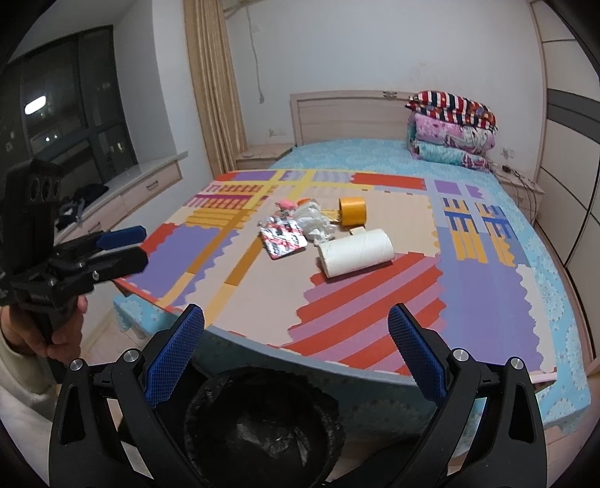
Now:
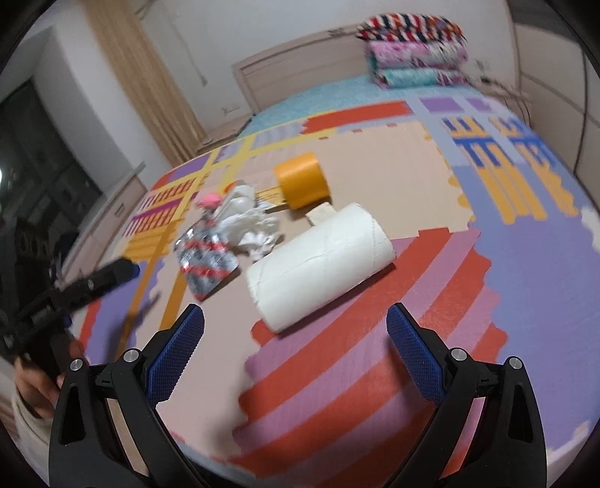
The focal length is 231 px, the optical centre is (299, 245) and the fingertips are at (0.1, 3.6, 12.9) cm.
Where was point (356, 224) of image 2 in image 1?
[379, 237]
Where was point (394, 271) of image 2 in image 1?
[391, 266]
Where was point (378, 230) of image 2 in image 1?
[389, 242]
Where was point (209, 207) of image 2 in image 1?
[285, 208]
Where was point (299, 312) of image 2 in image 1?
[344, 269]
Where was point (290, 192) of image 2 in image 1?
[345, 215]
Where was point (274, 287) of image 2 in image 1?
[335, 254]
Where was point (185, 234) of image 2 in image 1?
[267, 218]
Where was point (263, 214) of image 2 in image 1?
[328, 221]
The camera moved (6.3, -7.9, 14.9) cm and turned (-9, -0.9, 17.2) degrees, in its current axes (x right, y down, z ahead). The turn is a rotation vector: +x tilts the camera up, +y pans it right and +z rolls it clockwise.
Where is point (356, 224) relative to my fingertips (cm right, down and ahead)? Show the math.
Same point in image 1: (379, 237)
Lens distortion: too large to triangulate
Depth ≈ 15.2 cm
Right of the camera ≈ 3.9 cm
Down from the camera ≈ -1.4 cm
From the fingertips = (right, down, depth) − fingertips = (3.9, -1.4, 15.2) − (0.1, 3.6, 12.9) = (3.8, -5.0, 2.3) cm
Would closing now pinch that exact spot? no
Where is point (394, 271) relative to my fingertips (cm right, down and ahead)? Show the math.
Same point in image 1: (391, 266)
Lens distortion: small
Corrected for the turn = (391, 266) rotated by (9, 0.9, -17.2) degrees = (393, 201)
Parallax in y = 201 − 271 = -70 px
Pixels from centre = 201 − 245 = -44 px
Depth = (focal length × move down − pixels from centre × move ahead) ÷ parallax = (231 × (-7.9) − (-44) × 14.9) ÷ (-70) = (-1824.9 − (-655.6)) ÷ (-70) = -1169.3 ÷ (-70) = 16.7 cm
Right of the camera ≈ 7.3 cm
Down from the camera ≈ 2.0 cm
From the fingertips = (right, down, depth) − fingertips = (7.3, 2.0, 16.7) − (0.1, 3.6, 12.9) = (7.2, -1.6, 3.8) cm
Would closing now pinch that exact spot? no
